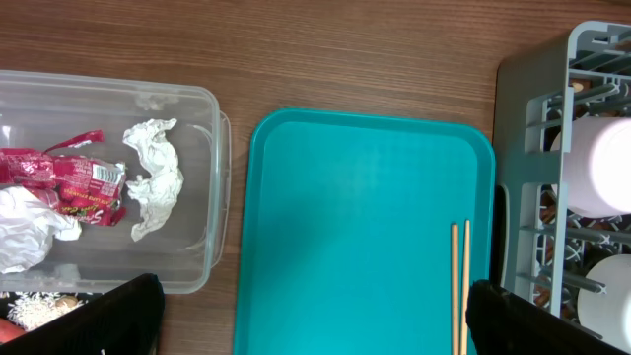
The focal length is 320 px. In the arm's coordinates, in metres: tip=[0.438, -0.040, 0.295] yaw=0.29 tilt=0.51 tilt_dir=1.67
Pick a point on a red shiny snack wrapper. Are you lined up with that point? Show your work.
Red shiny snack wrapper: at (75, 182)
Spot straight below the gripper: (289, 216)
Gap right in the image ≈ -0.236 m
Gap up in the image ≈ 0.037 m
Image right, in the arm's axes = (cos(yaw), sin(yaw)) = (cos(0.29), sin(0.29)) = (0.958, 0.286)
Image up, in the arm's axes = (-sin(yaw), cos(yaw)) = (-0.286, 0.958)
Move = gap right · image right + gap up · image up = -0.236 · (0.958, 0.286) + 0.037 · (-0.286, 0.958) = (-0.237, -0.032) m
Target = tip + move = (0.438, -0.040) + (-0.237, -0.032) = (0.201, -0.072) m
Distance to move = √((-0.237)² + (-0.032)²) = 0.239 m
Lined up (within 0.02 m)? 0.239 ≥ 0.02, so no
